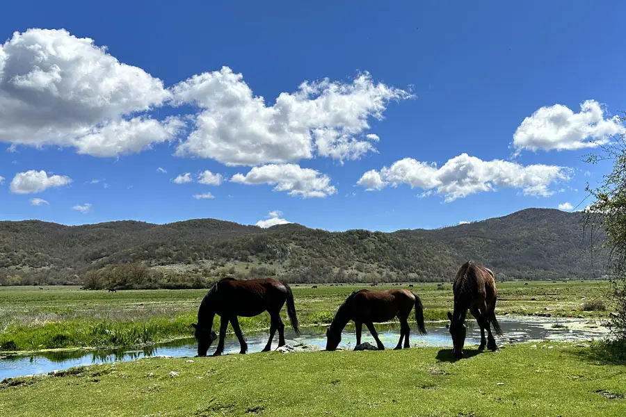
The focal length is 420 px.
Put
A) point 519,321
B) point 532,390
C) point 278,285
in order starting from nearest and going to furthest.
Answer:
point 532,390
point 278,285
point 519,321

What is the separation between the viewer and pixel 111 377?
1161 centimetres

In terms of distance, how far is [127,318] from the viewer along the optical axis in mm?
28656

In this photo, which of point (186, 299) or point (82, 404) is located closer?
point (82, 404)

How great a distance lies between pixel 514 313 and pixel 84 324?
104 ft

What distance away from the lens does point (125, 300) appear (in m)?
54.4

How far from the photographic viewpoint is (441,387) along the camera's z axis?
8797 mm

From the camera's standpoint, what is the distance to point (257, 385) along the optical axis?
9.60 m

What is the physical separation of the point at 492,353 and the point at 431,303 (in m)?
33.1

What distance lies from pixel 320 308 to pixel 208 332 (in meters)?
25.1

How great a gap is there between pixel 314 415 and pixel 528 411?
3701mm

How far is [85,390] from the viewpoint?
10547 millimetres

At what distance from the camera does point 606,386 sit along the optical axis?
26.8 ft

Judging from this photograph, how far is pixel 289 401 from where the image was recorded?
855 centimetres

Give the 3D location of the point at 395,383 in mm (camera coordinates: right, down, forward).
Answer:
(1817, 3856, 9211)

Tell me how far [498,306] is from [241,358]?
1370 inches

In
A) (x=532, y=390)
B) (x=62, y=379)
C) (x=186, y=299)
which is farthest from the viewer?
(x=186, y=299)

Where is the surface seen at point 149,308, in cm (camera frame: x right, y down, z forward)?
(-1543, 940, 3938)

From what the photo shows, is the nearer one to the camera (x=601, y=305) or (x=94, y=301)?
(x=601, y=305)

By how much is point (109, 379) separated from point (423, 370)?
27.5ft

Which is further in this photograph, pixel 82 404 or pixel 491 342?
pixel 491 342

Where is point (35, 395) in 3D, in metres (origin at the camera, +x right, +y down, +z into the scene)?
(-7.03, 4.73, 10.58)

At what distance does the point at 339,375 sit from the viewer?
10.0 meters
